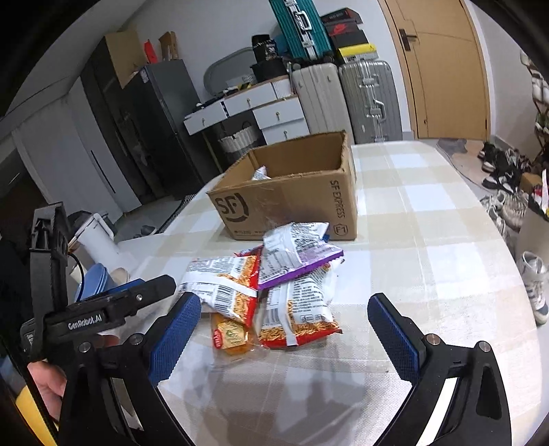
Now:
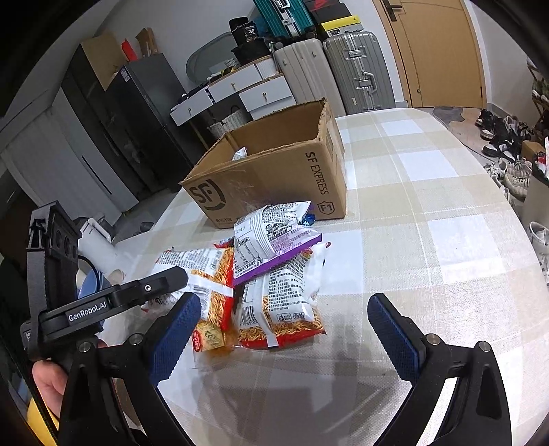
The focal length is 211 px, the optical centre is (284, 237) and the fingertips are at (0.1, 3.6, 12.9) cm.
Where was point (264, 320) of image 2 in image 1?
[287, 321]
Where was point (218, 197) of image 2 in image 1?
[242, 210]
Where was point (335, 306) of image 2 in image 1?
[345, 314]
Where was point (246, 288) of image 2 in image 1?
[271, 293]
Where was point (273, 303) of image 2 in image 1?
[297, 306]
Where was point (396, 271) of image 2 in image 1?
[398, 286]
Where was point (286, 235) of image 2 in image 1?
[313, 249]
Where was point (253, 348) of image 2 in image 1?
[271, 347]
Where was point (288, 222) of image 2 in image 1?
[313, 238]
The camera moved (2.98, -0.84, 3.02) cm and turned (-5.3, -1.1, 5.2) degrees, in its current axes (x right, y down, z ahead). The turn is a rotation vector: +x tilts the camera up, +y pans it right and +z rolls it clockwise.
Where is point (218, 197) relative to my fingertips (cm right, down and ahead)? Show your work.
Match in image 1: (242, 210)
Lens distortion: too large to triangulate
Depth by eye ≈ 28.1 cm
Right of the camera ≈ -9.2 cm
Down from the camera ≈ -5.6 cm
From the fingertips = (right, down, depth) - fingertips = (-9.2, -5.6, 28.1) - (0.1, 3.6, 12.9) = (-9.3, -9.2, 15.2) cm
Would closing now pinch that exact spot? no
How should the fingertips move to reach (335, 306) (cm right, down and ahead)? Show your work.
Match in image 1: (345, 314)
Lens distortion: too large to triangulate
Depth by eye ≈ 18.9 cm
Right of the camera ≈ 4.9 cm
Down from the camera ≈ 6.6 cm
From the fingertips = (right, down, depth) - fingertips = (4.9, 6.6, 18.9) - (0.1, 3.6, 12.9) = (4.8, 3.0, 6.0) cm
Would closing now pinch that exact spot? no
